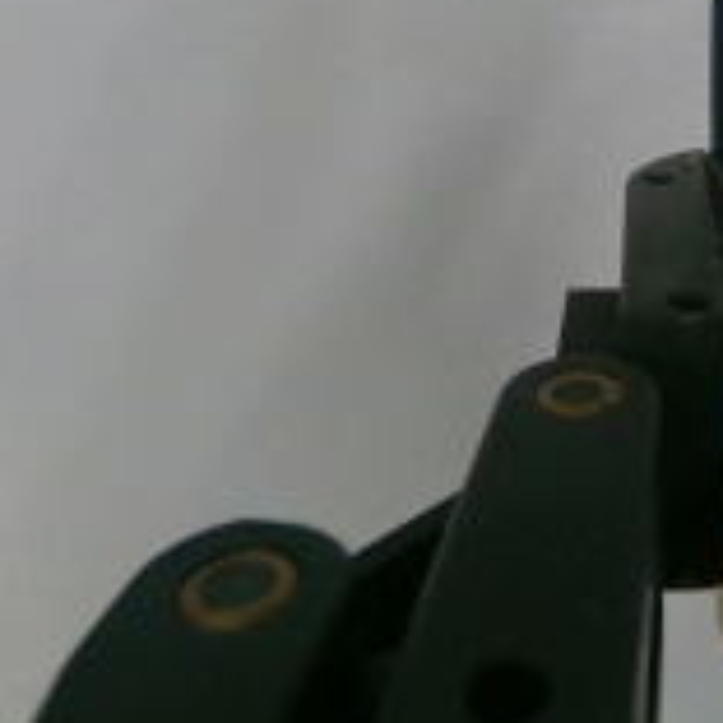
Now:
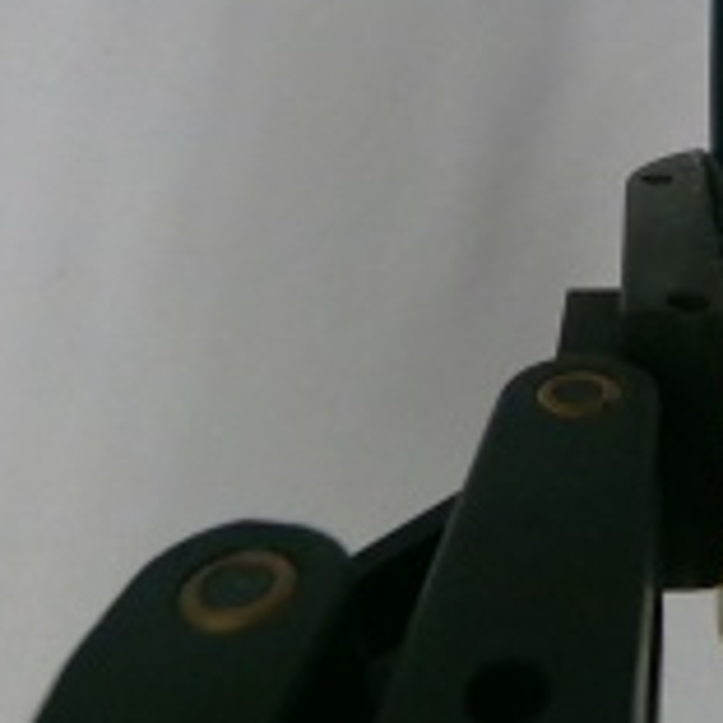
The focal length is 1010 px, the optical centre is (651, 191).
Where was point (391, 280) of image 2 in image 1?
[462, 14]
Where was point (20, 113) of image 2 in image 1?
out of view
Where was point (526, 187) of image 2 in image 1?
out of view
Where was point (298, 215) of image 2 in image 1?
out of view
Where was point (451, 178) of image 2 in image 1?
out of view
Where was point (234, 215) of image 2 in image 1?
out of view
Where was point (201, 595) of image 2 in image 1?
on the gripper
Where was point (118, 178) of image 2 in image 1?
out of view
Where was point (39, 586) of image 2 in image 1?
out of view
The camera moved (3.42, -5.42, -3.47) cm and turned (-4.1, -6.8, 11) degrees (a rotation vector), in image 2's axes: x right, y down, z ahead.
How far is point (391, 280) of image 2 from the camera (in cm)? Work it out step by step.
Match in image 1: (462, 14)
Lens distortion: small
Without the rotation = (462, 14) rotated by (4.1, 6.8, -11) degrees = (545, -29)
Parallax in y = -29 - 280 = -309 px
Pixels from centre = -29 - 191 = -220 px
Depth = (focal length · move down - pixels from centre · move ahead) / parallax = (1010 · (-5.42) - (-220) · (-3.47)) / (-309) = (-5474.2 - 763.4) / (-309) = -6237.6 / (-309) = 20.2 cm
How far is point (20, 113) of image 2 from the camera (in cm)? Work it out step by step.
Match in image 1: out of view, so can't triangulate
Estimated depth ≈ 20.0 cm
